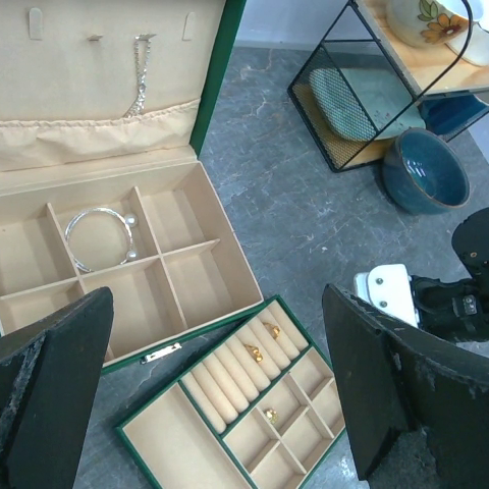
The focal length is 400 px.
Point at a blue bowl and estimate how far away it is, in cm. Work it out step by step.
Pixel: (424, 175)
Opposite edges: (402, 134), (441, 212)
Span in pixels = sqrt((441 - 402)^2 + (212 - 134)^2) = 87 px
Actual span: about 13.4 cm
Distance = focal length * actual span / span in pixels = 400 * 13.4 / 87 = 61.6 cm
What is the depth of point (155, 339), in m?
0.392
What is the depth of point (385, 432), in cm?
9.4
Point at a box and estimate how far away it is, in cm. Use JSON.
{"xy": [30, 86], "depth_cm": 29.6}
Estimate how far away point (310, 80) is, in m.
0.602
